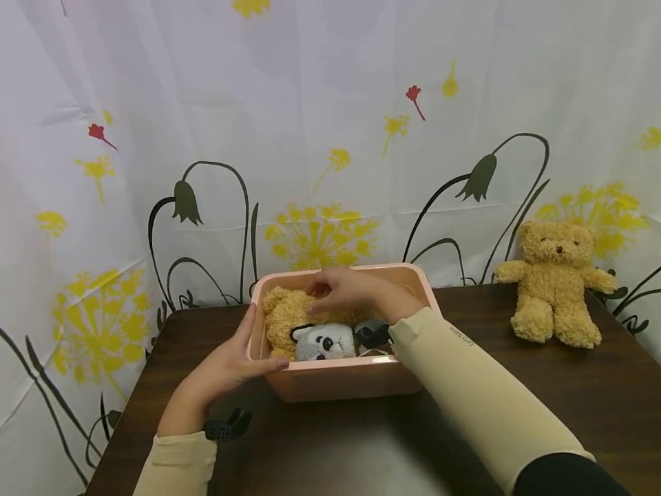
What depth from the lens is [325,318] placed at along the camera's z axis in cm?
58.8

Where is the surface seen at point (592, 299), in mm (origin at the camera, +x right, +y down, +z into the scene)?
(613, 133, 784)

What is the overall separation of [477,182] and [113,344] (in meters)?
0.805

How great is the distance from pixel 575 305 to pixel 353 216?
505mm

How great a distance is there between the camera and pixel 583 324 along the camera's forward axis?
0.649 metres

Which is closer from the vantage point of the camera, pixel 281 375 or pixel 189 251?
pixel 281 375

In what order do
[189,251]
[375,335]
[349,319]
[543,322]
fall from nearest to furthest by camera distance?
[375,335], [349,319], [543,322], [189,251]

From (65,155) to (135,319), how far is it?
0.352 m

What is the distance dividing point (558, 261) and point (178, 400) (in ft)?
2.479

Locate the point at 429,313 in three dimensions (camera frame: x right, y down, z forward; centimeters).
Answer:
(13.7, 10.0, 46.6)

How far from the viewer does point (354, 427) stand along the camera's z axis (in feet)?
2.014

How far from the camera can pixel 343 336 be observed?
1.733 ft

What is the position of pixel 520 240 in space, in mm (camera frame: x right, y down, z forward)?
(442, -21, 779)

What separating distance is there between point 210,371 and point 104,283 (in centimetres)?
30.8

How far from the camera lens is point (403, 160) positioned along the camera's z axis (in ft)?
2.165

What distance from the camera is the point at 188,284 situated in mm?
845

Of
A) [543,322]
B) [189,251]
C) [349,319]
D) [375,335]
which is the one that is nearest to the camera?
[375,335]

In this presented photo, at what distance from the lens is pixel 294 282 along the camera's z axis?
0.616 metres

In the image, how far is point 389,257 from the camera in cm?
78.8

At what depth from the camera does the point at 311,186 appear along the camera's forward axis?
674 mm

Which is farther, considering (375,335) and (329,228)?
(329,228)

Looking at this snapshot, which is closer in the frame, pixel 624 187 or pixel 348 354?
pixel 348 354

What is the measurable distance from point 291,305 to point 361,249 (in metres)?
0.246
